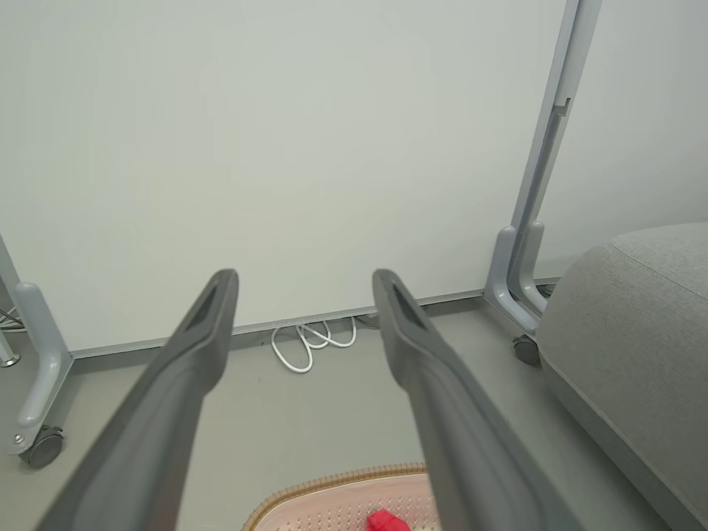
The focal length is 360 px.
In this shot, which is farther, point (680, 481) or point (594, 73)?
point (594, 73)

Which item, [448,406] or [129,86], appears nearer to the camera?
[448,406]

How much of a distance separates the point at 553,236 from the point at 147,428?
38.50 inches

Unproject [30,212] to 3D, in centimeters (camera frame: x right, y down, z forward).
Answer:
(-50.9, -8.3, 51.0)

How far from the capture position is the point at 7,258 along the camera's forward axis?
1.743ft

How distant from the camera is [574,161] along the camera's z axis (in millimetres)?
797

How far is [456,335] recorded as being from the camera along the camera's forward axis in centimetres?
87.4

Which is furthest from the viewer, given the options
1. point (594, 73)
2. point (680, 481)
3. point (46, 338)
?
point (594, 73)

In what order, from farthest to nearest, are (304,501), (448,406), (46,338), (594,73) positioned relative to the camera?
(594,73), (46,338), (304,501), (448,406)

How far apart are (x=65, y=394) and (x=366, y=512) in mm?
618

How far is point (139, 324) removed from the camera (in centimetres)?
66.5

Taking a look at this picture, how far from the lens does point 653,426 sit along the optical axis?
477 millimetres

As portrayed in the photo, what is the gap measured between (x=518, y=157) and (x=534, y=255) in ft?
0.856

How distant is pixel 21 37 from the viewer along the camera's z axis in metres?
0.406

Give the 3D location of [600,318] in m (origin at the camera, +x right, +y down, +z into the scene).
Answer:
(0.347, 0.075, 0.542)

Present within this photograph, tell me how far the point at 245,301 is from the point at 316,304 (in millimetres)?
148

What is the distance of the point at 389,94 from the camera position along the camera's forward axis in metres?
0.597

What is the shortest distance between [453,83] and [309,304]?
0.495 meters

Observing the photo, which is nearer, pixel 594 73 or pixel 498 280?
pixel 594 73

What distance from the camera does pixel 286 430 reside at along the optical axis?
2.080 ft

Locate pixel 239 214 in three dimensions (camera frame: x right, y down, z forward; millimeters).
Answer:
(-202, -89, 619)

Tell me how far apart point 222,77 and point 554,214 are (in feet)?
2.475

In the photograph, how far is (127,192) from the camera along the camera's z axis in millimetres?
542
